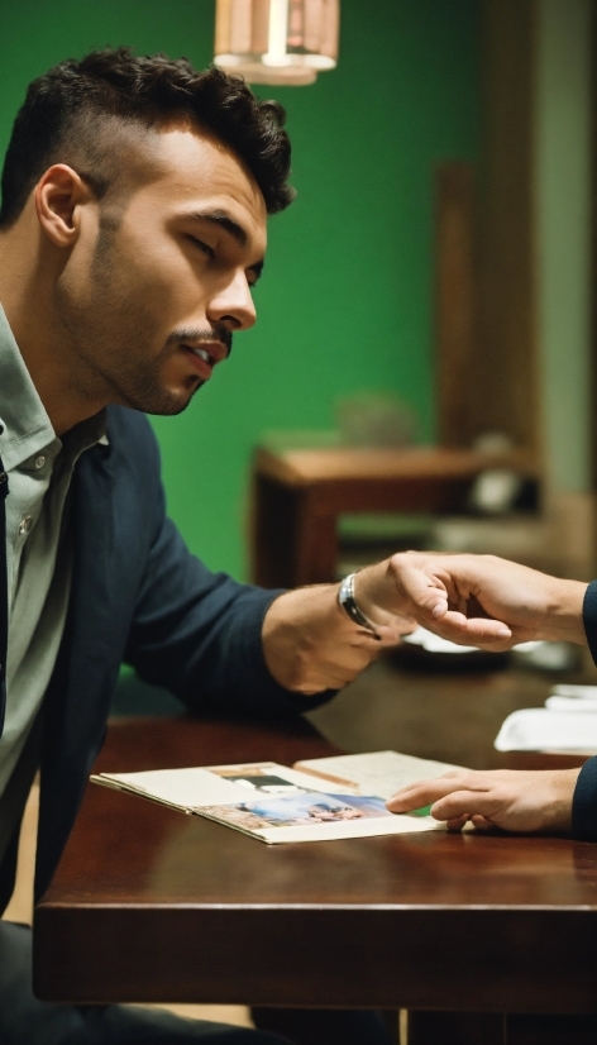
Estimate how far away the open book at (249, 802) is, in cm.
178.3
